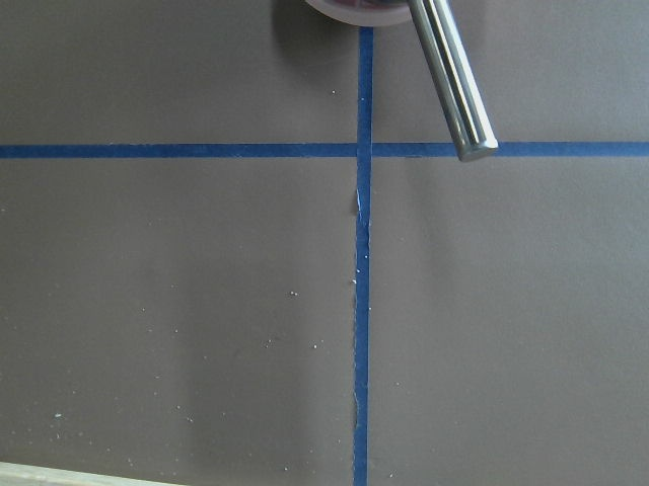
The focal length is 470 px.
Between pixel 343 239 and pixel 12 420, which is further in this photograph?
pixel 12 420

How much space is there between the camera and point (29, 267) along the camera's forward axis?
0.356m

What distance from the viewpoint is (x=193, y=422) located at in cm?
35.2

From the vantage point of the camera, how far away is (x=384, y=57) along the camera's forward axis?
333mm

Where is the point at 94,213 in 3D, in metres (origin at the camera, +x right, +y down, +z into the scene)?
(-0.173, -0.021, 0.351)

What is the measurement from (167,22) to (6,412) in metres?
0.322

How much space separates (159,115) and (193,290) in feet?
0.429

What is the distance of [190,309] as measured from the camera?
0.349 metres

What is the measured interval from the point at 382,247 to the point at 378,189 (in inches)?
1.64

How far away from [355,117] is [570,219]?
167 mm

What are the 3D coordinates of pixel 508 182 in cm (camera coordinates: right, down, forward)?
(12.9, -4.1, 33.0)

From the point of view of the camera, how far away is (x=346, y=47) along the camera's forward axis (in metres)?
0.334

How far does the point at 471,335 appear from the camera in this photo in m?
0.336

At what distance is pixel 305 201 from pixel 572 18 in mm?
225

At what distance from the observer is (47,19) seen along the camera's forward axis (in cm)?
34.8

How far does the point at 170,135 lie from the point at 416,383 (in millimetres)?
255

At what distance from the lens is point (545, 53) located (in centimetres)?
32.6

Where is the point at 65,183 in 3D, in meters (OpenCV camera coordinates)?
(-0.195, -0.043, 0.352)

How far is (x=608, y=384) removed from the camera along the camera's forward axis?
33.1cm

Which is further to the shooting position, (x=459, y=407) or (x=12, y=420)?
(x=12, y=420)
